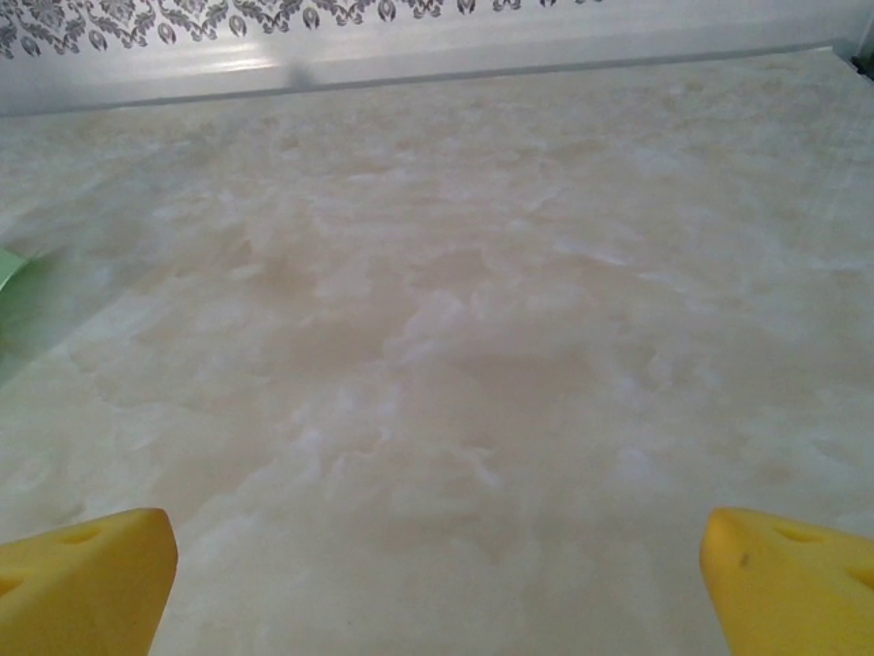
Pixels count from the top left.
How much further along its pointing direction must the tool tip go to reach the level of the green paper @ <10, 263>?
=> Approximately 21 cm.
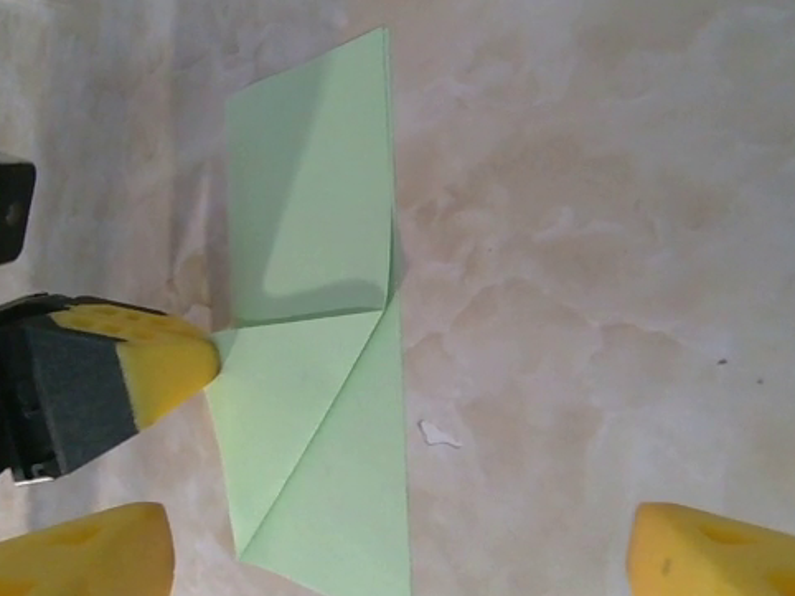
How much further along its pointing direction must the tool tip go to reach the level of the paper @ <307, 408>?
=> Approximately 13 cm.
